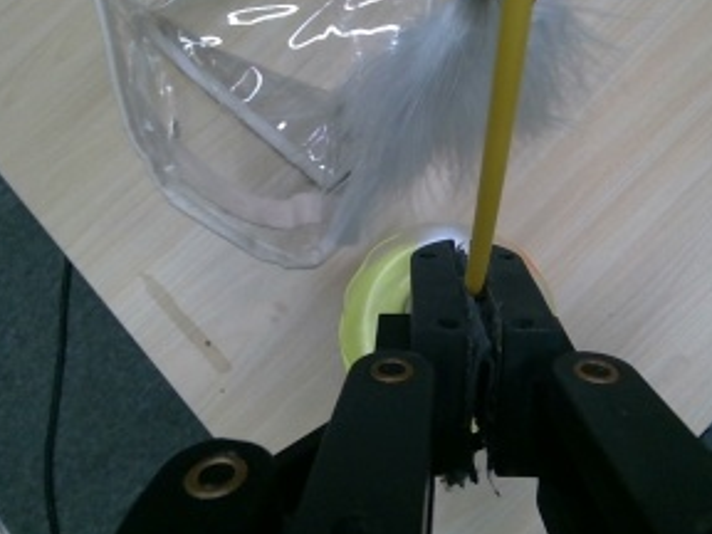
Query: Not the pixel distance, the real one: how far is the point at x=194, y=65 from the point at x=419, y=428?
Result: 0.386 m
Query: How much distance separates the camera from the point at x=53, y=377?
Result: 1.037 m
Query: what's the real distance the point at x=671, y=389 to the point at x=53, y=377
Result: 1.044 m
